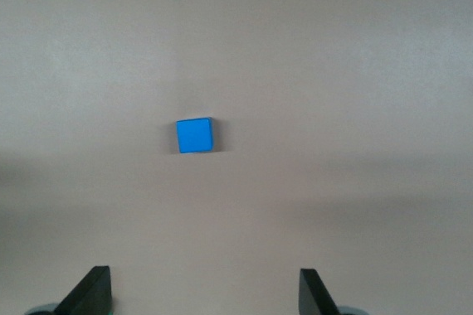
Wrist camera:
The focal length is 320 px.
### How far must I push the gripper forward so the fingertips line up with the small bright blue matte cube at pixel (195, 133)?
327 millimetres

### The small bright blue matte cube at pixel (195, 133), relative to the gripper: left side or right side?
left

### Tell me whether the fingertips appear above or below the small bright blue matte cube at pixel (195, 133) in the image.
below

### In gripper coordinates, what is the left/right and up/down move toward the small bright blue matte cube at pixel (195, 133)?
left 37 millimetres, up 62 millimetres

